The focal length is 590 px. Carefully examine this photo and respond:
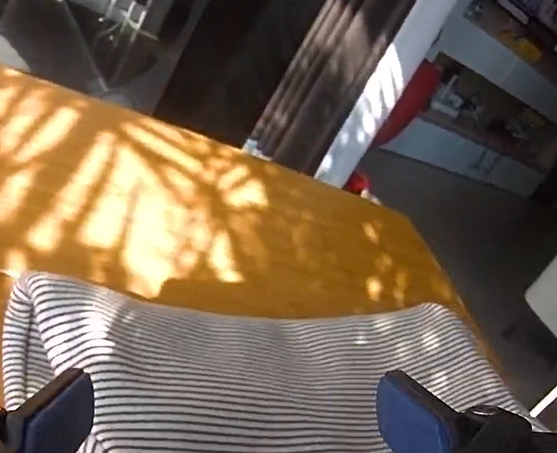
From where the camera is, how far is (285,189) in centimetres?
59.2

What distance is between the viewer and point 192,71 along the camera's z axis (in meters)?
1.540

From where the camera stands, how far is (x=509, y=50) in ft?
9.512

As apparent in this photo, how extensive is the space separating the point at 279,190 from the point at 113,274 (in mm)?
256

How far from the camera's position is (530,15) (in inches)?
110.35

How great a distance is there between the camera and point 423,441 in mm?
120

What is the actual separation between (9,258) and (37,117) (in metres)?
0.186

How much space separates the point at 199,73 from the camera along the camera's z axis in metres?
1.557

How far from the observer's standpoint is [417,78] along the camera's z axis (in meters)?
1.878

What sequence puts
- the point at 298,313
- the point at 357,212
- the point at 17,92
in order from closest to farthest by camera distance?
1. the point at 298,313
2. the point at 17,92
3. the point at 357,212

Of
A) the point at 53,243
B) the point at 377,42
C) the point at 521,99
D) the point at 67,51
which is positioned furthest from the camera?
the point at 521,99

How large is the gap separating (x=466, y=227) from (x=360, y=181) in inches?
30.92

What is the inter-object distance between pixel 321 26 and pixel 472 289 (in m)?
1.097

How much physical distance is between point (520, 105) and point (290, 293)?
3.340m

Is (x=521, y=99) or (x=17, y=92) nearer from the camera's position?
(x=17, y=92)

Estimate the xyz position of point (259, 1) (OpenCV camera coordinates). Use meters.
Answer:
(-0.043, -0.591, 1.495)

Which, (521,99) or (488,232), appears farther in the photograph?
(521,99)

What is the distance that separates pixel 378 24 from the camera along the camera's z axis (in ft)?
4.822

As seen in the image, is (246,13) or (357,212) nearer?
(357,212)

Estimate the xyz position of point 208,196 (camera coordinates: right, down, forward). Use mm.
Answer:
(-59, -25, 500)

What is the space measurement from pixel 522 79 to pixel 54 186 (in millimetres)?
3216

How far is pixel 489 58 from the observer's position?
9.373ft

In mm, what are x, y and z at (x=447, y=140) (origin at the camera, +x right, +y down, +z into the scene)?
(924, -465, 3138)
